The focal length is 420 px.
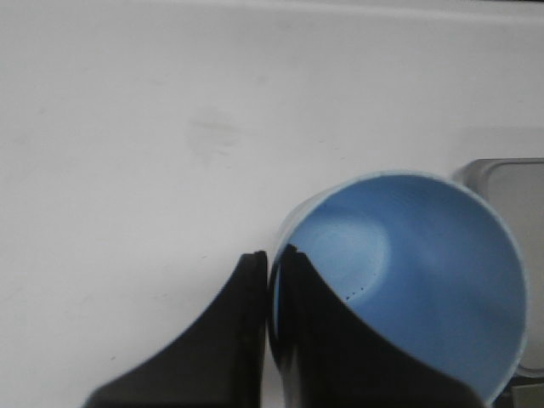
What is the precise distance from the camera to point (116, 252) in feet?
0.94

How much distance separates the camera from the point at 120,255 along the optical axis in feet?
0.94

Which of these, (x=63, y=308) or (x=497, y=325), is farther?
(x=63, y=308)

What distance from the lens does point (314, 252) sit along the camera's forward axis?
0.18 metres

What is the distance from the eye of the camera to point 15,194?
289 millimetres

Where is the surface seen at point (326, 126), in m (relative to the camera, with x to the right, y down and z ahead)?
(0.043, -0.047, 0.329)

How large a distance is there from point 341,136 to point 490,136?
0.12m

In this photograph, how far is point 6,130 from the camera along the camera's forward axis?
0.979ft

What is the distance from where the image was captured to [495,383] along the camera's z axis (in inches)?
5.24

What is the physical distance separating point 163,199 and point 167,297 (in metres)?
0.07

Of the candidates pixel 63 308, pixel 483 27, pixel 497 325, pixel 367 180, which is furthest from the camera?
pixel 483 27

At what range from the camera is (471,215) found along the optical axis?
15.7 centimetres

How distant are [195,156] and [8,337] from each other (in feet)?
0.55

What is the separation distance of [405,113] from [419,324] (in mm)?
215

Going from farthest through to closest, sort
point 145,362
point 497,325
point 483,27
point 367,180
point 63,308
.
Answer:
point 483,27
point 63,308
point 367,180
point 497,325
point 145,362

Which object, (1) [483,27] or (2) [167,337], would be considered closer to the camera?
(2) [167,337]

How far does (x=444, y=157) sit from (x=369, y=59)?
3.97 inches

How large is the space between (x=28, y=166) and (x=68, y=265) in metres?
0.08

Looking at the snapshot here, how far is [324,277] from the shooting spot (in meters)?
0.19

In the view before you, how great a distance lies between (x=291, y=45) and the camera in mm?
342

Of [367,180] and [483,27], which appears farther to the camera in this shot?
[483,27]

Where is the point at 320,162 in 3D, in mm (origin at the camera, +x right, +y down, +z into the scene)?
(37, -17, 321)

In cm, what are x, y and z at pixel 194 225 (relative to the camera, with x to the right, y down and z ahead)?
(-5.6, 2.9, 29.8)
